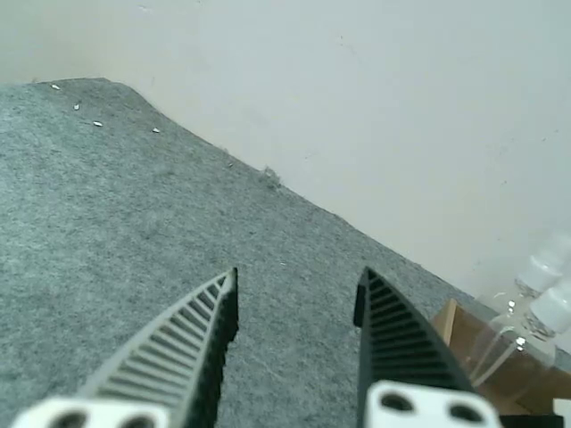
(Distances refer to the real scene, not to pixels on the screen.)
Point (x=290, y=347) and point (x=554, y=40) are 34.9 centimetres apart.
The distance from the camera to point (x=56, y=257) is 28.9 centimetres.
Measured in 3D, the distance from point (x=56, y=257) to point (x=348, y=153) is 31.4 centimetres.
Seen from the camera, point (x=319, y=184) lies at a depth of 49.6 centimetres.
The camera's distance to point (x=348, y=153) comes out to 46.7 centimetres.
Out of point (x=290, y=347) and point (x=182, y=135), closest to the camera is point (x=290, y=347).
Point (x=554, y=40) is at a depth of 35.4 centimetres.
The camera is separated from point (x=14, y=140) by 38.1 centimetres.
